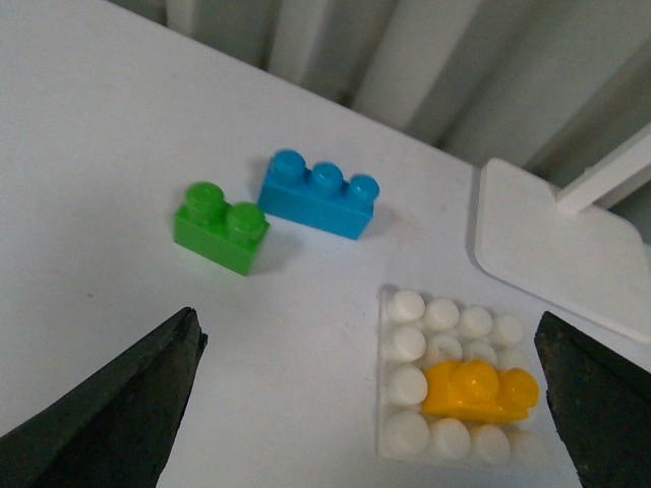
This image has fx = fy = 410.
**To crop the yellow block at x=473, y=391 out of the photo while keeping the blue brick at x=315, y=197, which edge should you trim from: top or bottom?**
Bottom.

**Would pushing the blue brick at x=315, y=197 to the left, as seen from the camera, move it toward the yellow block at x=473, y=391?**
No.

**If the image were mistakenly rotated a full 360 degrees, which side of centre would the yellow block at x=473, y=391 land on, left or right?**
Right.

